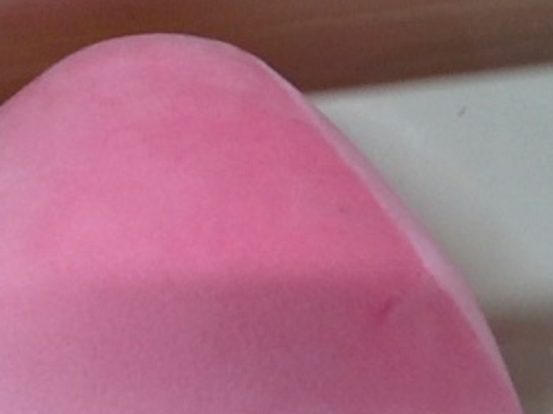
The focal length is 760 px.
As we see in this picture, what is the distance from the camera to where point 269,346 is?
0.14 meters

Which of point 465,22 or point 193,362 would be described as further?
point 465,22

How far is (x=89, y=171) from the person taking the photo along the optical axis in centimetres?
15.4

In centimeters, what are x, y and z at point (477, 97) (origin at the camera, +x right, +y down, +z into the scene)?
(6.7, -3.6, 26.2)

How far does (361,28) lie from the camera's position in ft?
0.86

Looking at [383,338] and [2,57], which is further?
[2,57]

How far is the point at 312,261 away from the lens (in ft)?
0.49

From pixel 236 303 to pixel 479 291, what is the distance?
0.14m

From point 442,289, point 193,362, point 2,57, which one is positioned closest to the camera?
point 193,362

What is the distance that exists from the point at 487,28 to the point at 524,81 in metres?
0.02

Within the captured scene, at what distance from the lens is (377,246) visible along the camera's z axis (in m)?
0.16

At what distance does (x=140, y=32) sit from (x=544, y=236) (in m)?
0.15

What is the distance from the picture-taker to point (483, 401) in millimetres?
156

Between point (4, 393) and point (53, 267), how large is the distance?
2.5 cm

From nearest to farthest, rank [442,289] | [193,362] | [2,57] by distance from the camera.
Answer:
1. [193,362]
2. [442,289]
3. [2,57]

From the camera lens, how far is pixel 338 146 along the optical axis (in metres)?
0.17

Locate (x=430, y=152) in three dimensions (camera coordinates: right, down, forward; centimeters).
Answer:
(5.2, -1.8, 26.4)

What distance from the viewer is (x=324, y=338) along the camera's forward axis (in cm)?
14.6

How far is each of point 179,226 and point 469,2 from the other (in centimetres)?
15.3

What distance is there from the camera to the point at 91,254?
0.15 meters

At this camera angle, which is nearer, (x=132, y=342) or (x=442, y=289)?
(x=132, y=342)

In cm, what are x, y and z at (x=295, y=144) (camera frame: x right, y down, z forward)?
(0.4, -1.3, 16.4)
